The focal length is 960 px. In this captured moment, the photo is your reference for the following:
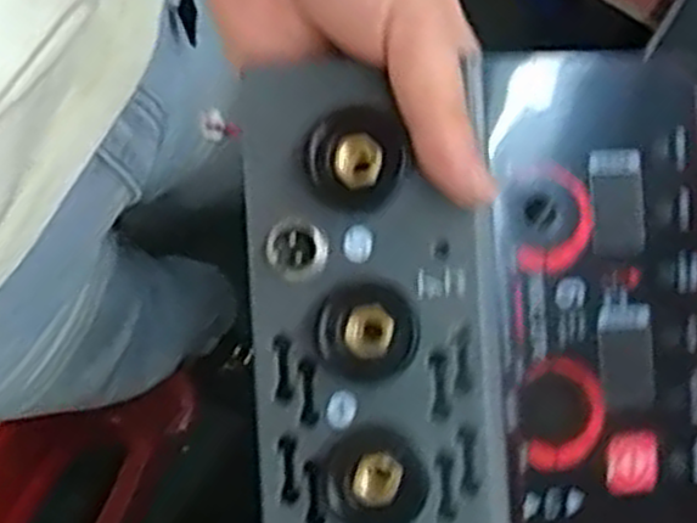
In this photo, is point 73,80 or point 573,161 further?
point 73,80

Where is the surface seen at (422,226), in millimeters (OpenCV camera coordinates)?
(22, -10, 285)

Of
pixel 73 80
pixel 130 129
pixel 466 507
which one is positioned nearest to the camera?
pixel 466 507

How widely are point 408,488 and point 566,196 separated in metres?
0.101

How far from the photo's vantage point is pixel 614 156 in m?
0.293

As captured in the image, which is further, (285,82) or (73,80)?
(73,80)

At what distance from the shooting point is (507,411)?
0.931 feet

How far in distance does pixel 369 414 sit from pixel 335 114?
0.088m

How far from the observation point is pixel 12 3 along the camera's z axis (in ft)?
1.055

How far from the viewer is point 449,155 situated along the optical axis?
0.883 ft

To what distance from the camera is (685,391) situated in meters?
0.292

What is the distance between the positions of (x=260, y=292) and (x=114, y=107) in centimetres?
14.0

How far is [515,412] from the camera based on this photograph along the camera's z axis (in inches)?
11.21

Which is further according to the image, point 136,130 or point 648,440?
point 136,130

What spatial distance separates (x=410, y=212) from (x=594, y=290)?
62mm

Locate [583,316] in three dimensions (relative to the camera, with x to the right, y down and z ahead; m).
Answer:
(0.072, 0.017, 0.290)

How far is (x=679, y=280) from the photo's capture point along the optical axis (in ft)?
0.955

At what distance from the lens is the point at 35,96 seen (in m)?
0.360

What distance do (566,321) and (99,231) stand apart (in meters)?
0.243

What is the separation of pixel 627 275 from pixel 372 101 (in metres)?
0.095

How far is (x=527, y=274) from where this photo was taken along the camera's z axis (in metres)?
0.287

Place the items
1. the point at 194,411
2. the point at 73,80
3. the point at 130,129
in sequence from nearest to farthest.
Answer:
the point at 73,80, the point at 130,129, the point at 194,411

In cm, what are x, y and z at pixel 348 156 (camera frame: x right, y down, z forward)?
(0.0, -3.1, 28.1)
